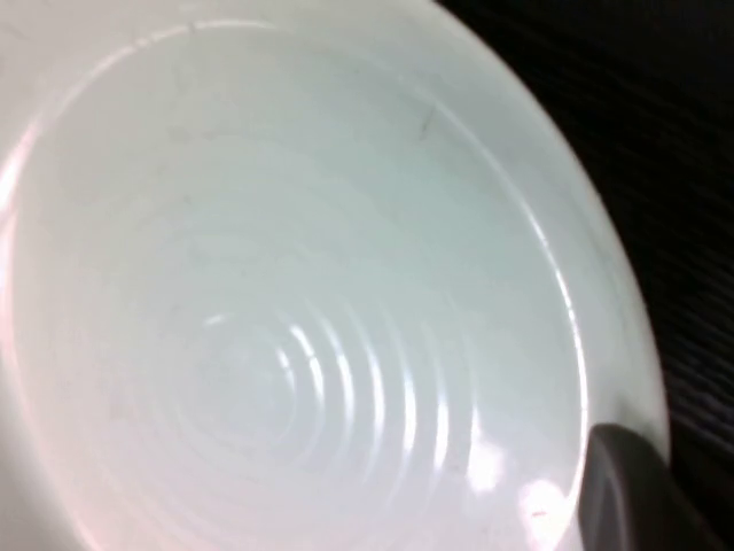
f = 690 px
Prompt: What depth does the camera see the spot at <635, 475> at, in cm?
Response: 9.8 cm

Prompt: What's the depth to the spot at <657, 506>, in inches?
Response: 3.6 in

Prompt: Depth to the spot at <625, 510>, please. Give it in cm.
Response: 8.9 cm

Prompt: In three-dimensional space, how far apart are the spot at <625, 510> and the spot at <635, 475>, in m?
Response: 0.010 m

